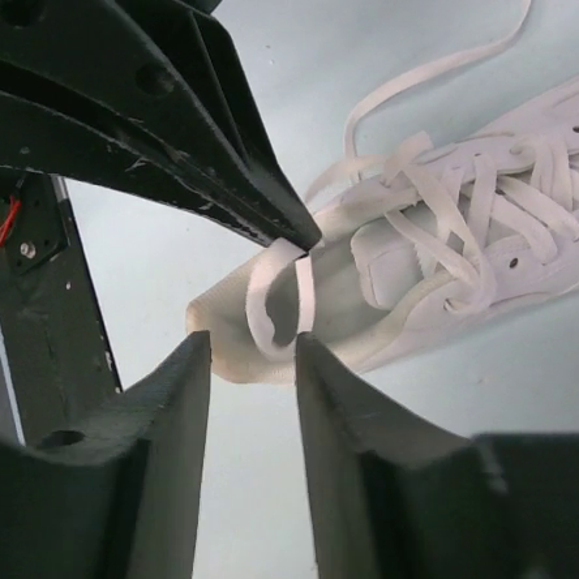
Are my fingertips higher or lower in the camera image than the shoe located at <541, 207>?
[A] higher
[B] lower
B

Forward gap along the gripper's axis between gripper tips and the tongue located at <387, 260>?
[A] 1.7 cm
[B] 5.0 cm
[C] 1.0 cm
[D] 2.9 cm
B

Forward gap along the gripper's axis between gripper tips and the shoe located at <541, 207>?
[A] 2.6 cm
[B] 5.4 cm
B

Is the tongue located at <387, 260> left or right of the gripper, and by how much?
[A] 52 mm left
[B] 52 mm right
B

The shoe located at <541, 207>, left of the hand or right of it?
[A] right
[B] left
A

